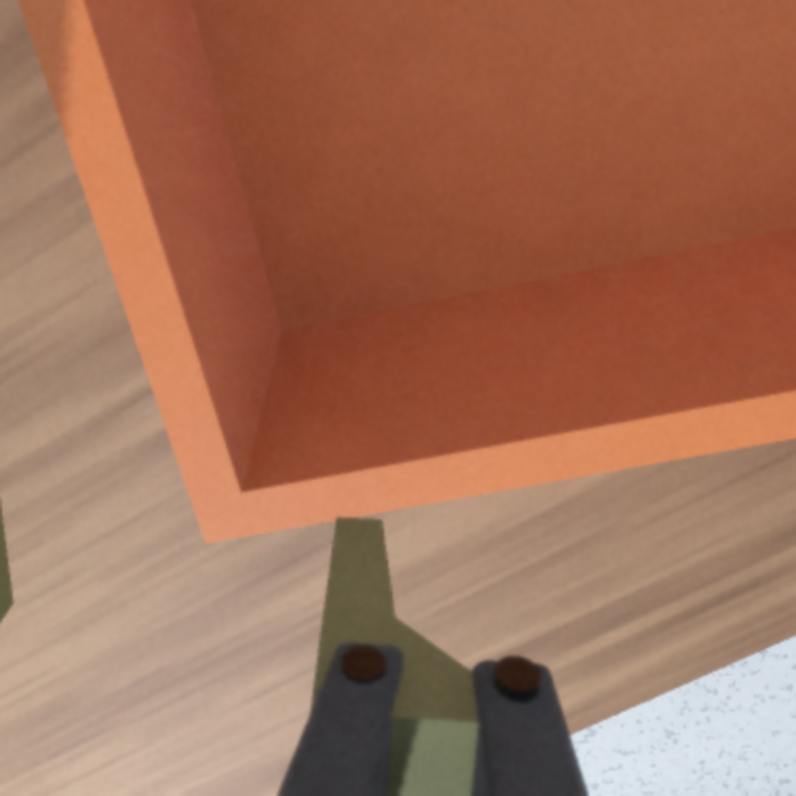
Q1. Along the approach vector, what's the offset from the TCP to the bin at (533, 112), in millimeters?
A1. 76

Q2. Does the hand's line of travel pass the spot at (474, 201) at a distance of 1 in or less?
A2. nope

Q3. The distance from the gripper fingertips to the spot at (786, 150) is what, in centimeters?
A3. 14

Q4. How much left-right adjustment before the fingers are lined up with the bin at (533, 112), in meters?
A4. 0.06 right

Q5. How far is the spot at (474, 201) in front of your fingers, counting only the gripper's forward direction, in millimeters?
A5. 76

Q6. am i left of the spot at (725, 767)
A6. yep

